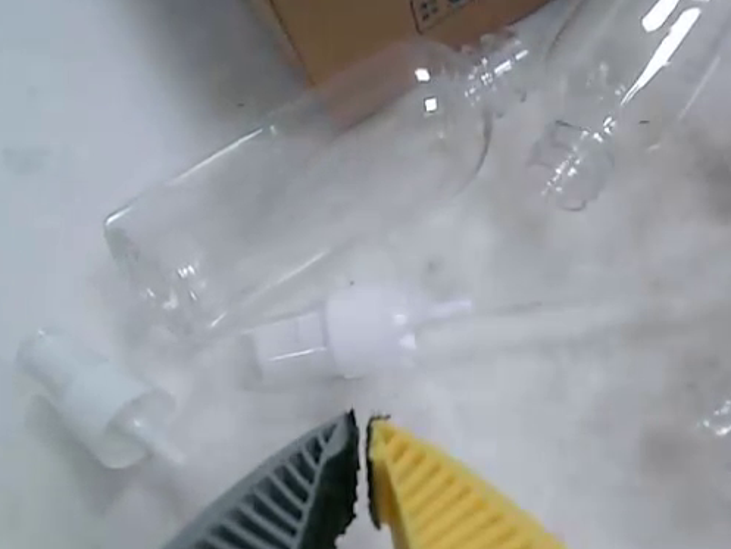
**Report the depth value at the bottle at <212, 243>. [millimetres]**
214 mm from the camera.

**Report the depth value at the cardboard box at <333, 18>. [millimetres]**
192 mm from the camera.

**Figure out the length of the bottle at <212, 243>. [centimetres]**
Best guess, 14.6 cm.

